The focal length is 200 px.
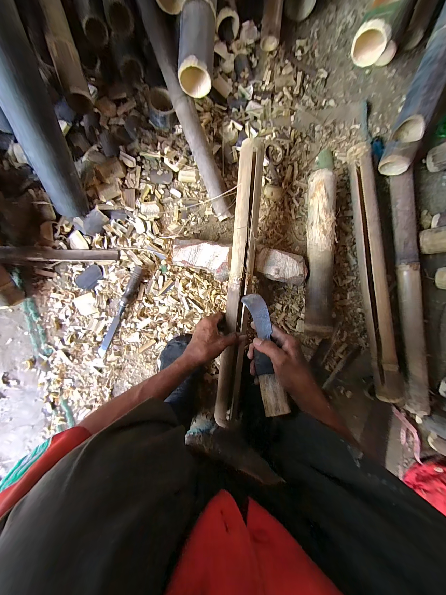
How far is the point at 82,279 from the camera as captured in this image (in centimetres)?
50.9

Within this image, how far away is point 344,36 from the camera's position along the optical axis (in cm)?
53.8

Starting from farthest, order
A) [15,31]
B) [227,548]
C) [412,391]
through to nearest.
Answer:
[412,391], [15,31], [227,548]

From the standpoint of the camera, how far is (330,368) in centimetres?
54.0

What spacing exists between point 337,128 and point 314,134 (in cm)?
6.6

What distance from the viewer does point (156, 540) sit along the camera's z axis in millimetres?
146

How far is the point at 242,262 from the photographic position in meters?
0.45

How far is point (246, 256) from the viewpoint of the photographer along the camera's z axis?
0.45 m

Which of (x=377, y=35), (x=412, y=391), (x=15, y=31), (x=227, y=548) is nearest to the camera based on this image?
(x=227, y=548)

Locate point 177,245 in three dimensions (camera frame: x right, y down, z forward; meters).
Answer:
(-0.106, -0.122, 0.468)

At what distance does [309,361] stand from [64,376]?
643 mm

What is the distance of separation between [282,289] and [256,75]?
56.9 centimetres

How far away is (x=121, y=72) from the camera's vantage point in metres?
0.48

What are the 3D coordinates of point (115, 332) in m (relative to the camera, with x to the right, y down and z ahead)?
(-0.275, 0.089, 0.513)

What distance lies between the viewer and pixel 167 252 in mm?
517

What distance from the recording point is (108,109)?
1.625ft

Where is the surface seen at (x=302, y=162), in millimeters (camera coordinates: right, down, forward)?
(213, -362, 536)

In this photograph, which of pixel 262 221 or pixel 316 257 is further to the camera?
pixel 262 221

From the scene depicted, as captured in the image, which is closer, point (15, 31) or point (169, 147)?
point (15, 31)

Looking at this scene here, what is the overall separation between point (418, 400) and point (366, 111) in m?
0.77

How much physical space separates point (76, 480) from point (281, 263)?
473 mm

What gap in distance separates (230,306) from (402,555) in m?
0.38

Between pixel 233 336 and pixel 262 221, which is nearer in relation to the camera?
pixel 233 336
